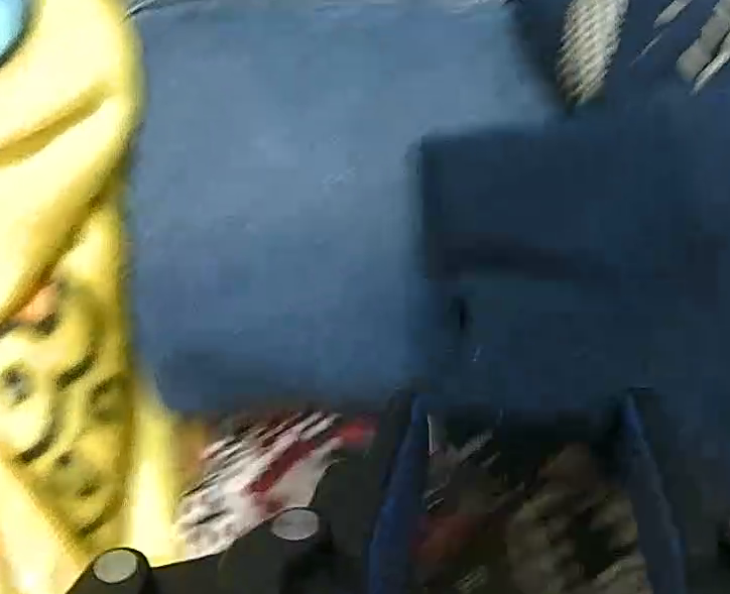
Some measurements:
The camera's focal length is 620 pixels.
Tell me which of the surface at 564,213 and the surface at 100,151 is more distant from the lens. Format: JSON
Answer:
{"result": "surface at 100,151"}
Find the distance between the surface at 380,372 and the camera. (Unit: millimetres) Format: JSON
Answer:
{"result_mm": 165}
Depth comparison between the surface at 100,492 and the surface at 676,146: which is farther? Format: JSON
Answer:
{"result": "surface at 100,492"}
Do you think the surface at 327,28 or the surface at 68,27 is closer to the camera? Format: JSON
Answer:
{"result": "surface at 68,27"}
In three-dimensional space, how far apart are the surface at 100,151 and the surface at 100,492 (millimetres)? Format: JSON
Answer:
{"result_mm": 99}
